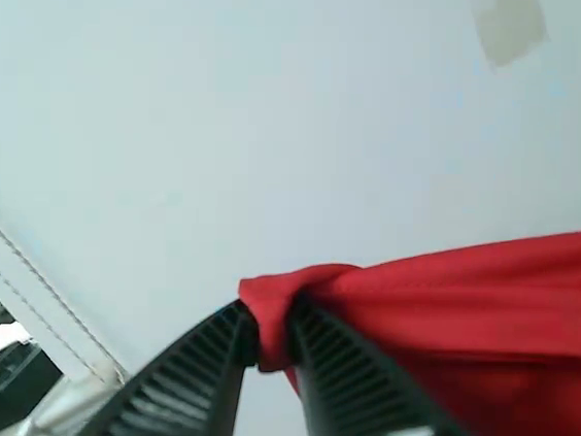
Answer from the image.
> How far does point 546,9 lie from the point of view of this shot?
15.5 in
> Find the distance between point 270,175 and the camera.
16.6 in
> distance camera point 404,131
16.4 in
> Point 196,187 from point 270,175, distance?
2.7 in
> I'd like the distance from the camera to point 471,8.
15.3 in
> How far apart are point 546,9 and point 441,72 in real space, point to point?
4.0 in
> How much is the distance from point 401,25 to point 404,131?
3.4 in
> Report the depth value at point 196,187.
16.5 in
